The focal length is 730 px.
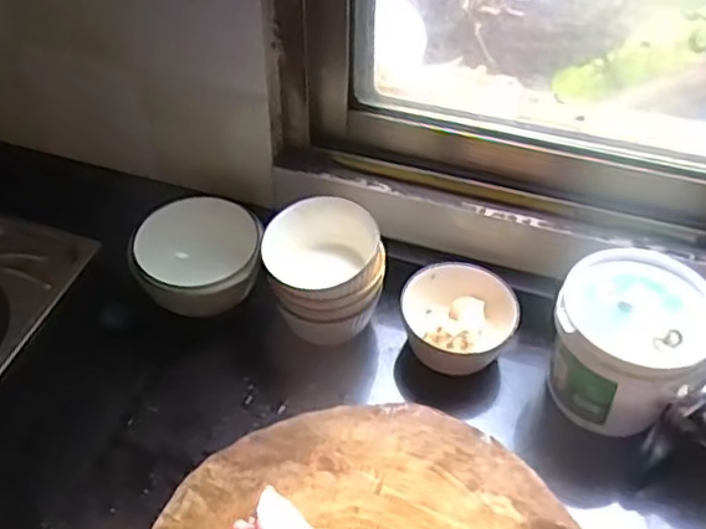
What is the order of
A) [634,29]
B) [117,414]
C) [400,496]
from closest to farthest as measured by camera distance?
[400,496], [117,414], [634,29]

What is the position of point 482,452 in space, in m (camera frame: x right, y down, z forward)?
(0.101, 0.147, 0.577)

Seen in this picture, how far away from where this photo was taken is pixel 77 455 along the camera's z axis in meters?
0.670

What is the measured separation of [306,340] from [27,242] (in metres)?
0.384

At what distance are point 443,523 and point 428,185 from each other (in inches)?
12.80

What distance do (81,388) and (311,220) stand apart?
28.3 centimetres

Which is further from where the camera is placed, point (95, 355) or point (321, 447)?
point (95, 355)

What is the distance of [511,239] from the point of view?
2.365ft

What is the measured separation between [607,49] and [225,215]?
55.4 centimetres

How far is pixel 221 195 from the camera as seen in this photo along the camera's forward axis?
32.82 inches

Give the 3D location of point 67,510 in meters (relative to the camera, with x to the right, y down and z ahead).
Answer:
(-0.243, 0.210, 0.617)

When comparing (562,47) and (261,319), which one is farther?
(562,47)

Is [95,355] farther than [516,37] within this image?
No

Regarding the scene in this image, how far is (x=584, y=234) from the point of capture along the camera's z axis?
691 millimetres

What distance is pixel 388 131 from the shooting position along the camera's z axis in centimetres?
81.5

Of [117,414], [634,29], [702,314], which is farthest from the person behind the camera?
[634,29]

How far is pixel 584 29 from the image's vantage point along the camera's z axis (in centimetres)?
96.5

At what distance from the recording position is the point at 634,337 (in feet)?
1.984

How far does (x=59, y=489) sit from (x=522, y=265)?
474mm

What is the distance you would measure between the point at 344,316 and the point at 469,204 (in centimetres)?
16.3

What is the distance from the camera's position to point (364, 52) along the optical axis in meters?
0.702

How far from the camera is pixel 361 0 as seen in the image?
66.3 cm

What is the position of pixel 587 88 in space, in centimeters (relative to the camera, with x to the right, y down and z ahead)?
(31.5, -23.7, 100.2)
